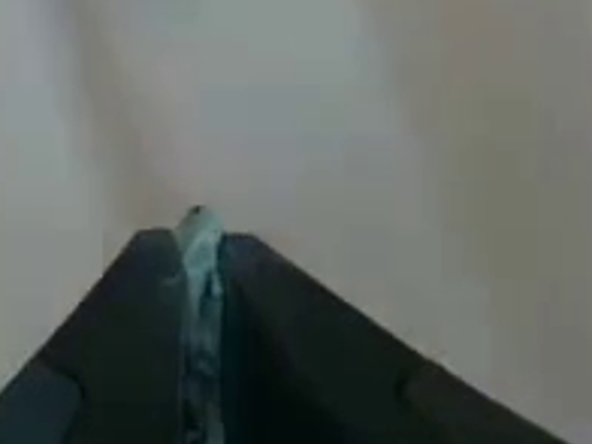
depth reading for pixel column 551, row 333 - 15.4 cm
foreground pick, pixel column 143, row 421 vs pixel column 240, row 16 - pixel column 143, row 421
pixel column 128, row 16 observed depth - 14.4 cm
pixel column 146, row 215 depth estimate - 14.3 cm
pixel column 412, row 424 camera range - 6.8 cm
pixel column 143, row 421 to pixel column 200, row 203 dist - 8.0 cm
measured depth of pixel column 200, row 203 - 14.5 cm
